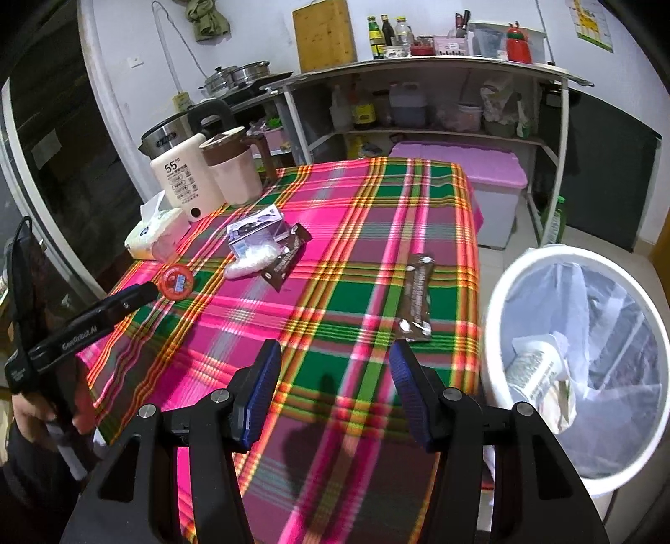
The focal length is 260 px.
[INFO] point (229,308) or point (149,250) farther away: point (149,250)
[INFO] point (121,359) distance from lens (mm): 237
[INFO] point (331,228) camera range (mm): 311
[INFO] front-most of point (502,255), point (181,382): point (181,382)
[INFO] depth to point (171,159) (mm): 361
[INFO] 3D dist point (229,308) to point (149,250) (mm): 252
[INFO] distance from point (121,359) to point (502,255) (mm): 1121
